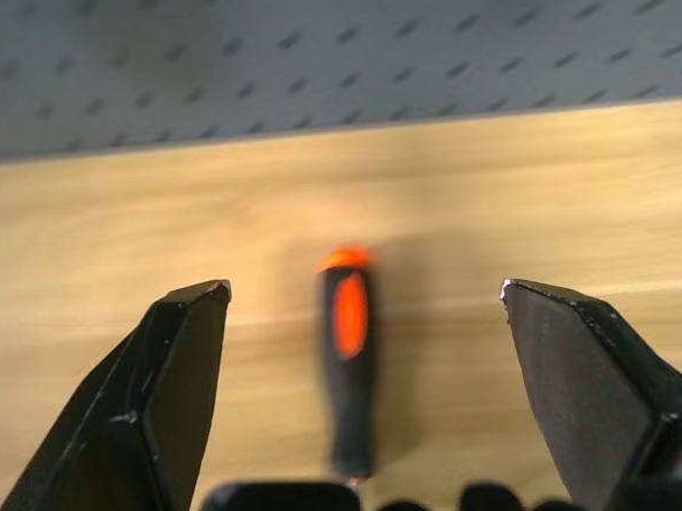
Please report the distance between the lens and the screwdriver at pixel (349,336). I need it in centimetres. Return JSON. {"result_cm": 17.7}
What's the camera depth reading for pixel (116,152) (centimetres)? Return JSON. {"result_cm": 25.6}
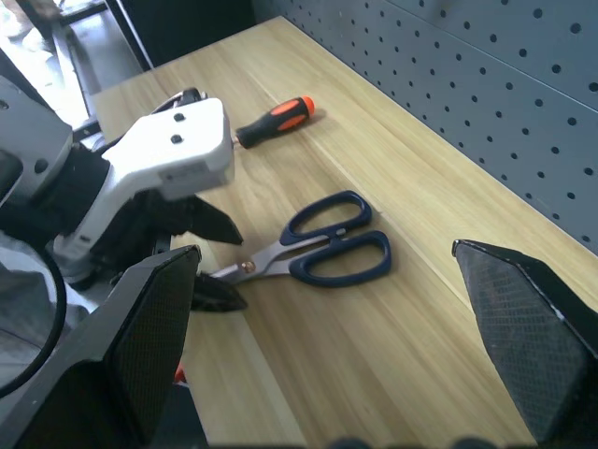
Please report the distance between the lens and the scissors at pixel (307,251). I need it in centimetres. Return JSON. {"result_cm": 29.1}
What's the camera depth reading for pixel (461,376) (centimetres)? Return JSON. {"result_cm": 22.2}
